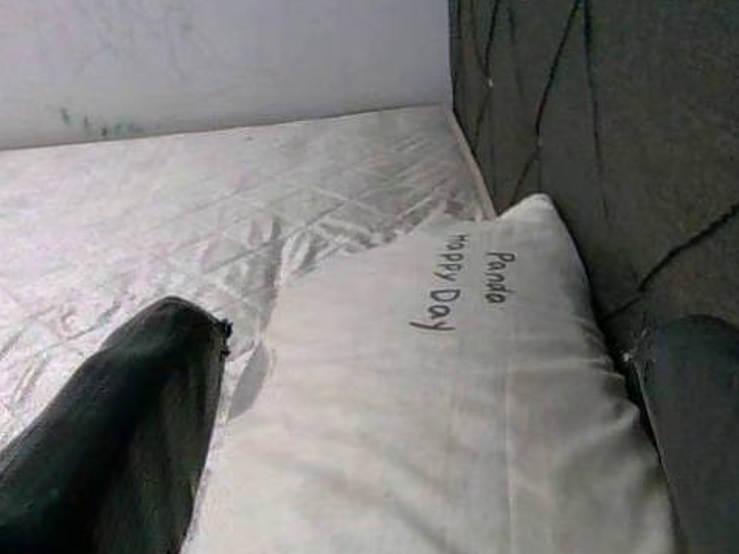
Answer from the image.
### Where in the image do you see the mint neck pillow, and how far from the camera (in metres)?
I can't tell, because I don't see any mint neck pillow.

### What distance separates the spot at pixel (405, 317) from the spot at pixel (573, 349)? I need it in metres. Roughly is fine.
0.12 m

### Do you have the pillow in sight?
yes

